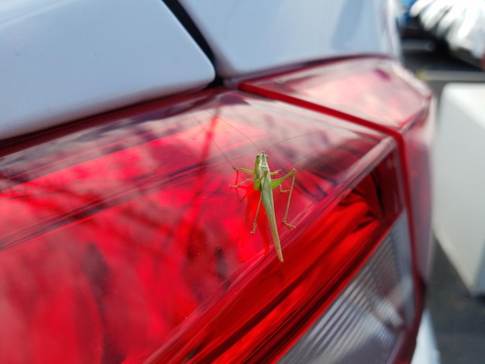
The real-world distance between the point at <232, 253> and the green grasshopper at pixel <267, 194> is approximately 2.2 cm.
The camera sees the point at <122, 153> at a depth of 16.5 cm.
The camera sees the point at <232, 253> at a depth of 14.7 cm.
